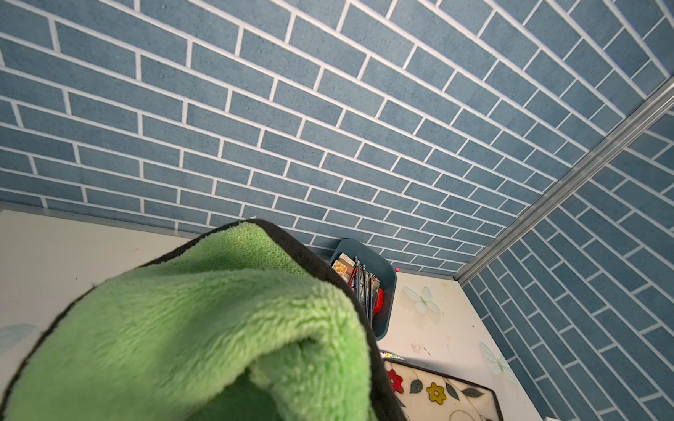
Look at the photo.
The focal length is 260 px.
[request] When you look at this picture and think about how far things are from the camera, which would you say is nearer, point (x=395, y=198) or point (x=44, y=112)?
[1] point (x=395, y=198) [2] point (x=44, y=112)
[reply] [2] point (x=44, y=112)
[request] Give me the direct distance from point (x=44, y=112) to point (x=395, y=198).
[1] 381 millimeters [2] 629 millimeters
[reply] [2] 629 millimeters
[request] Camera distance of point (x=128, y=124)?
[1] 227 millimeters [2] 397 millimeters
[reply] [2] 397 millimeters
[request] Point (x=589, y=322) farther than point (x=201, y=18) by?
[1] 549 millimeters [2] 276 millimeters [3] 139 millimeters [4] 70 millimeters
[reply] [2] 276 millimeters
